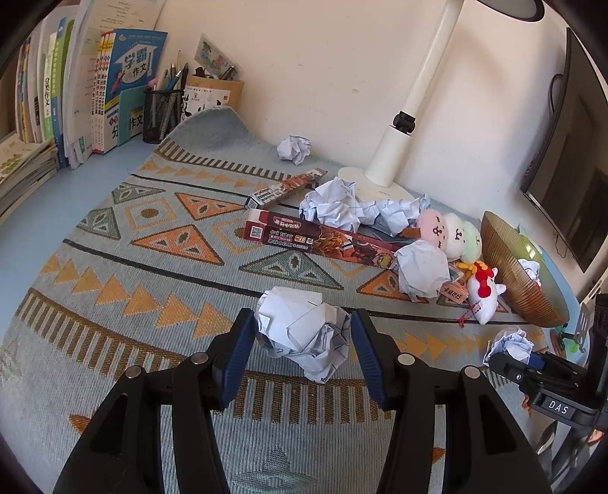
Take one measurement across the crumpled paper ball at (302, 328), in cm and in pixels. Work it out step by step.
Physical span ~ 3.7 cm
Edge pixels: (286, 358), (322, 295)
Span in pixels = sqrt((322 - 286)**2 + (358 - 295)**2) = 73 px
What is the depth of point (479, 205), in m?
0.455
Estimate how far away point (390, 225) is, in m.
0.247
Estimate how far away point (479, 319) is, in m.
0.200
